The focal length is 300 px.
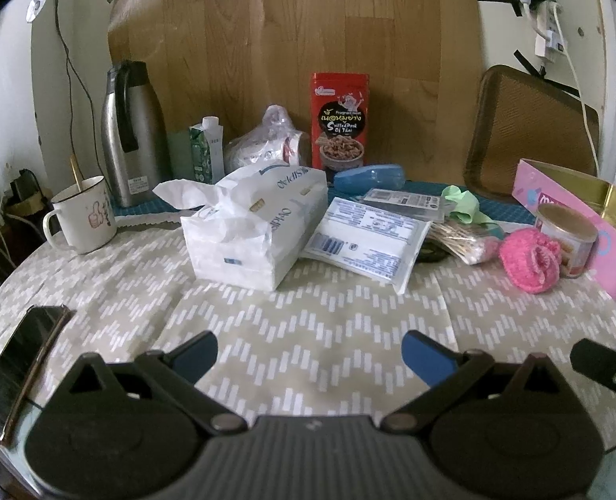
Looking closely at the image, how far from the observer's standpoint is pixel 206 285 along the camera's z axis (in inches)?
9.62

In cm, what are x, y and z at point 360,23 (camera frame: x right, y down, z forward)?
(8.9, -40.0, 40.1)

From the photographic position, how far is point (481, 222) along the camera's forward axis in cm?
30.0

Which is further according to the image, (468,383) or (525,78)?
(525,78)

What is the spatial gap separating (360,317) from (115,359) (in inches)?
7.28

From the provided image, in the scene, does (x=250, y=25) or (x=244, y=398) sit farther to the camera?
(x=250, y=25)

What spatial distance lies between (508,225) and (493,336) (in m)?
0.222

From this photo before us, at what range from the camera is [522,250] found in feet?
0.681

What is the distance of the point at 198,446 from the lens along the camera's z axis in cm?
4.8

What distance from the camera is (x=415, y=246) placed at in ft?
0.785

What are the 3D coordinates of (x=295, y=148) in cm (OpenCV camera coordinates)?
(-1.9, -15.9, 44.4)

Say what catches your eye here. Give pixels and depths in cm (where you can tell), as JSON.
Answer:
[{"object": "pink fuzzy sock", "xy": [530, 260], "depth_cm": 19.7}, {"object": "phone", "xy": [21, 361]}, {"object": "green cloth", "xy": [462, 203], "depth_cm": 31.5}, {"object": "mug", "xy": [84, 218], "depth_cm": 29.6}, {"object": "white tissue pack", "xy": [246, 226], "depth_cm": 21.4}, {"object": "flat white-and-blue pack", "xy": [365, 237], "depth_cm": 25.3}]

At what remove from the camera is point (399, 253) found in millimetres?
238

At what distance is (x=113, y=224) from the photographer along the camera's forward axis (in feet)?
1.134

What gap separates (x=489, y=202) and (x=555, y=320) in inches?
10.76

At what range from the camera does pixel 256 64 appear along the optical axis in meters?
0.458

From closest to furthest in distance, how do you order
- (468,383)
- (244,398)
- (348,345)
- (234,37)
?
(468,383) → (244,398) → (348,345) → (234,37)

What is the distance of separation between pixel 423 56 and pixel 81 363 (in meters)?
0.591
